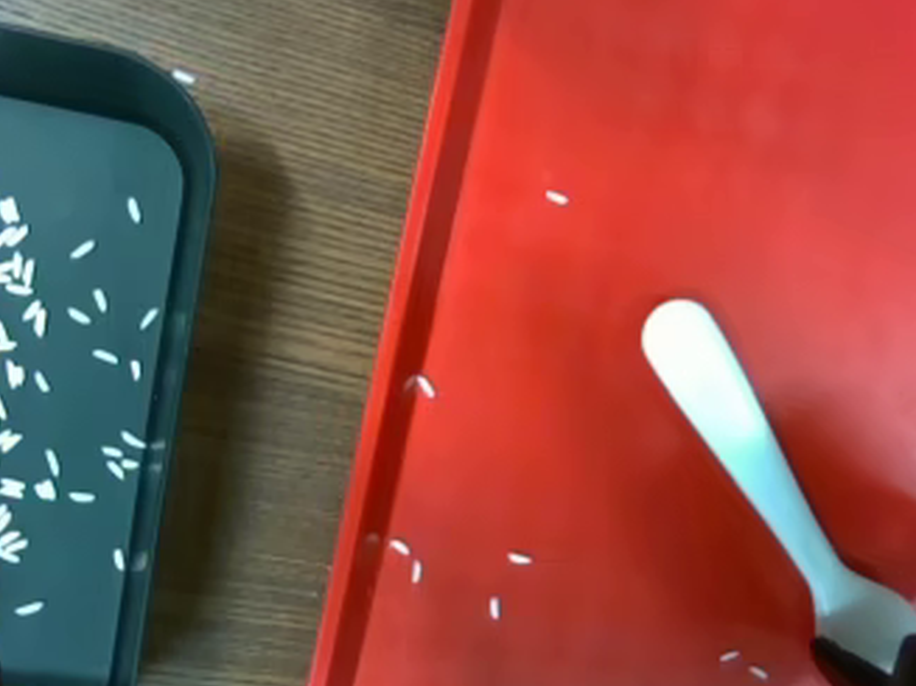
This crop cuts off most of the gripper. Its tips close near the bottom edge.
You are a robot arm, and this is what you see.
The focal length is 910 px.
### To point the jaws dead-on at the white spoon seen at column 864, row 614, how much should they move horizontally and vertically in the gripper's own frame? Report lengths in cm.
Shift 12.9 cm to the right and 12.4 cm down.

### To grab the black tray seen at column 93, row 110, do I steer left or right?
I'm going with left.

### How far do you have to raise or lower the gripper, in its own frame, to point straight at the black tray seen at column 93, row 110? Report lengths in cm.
The up/down move of the end effector in its own frame that lines it up with the black tray seen at column 93, row 110 is 2.9 cm up.

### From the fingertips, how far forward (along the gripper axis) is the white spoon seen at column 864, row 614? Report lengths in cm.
That'd be 14.9 cm.

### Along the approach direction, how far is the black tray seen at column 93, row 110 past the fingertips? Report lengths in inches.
It's 6.3 in.

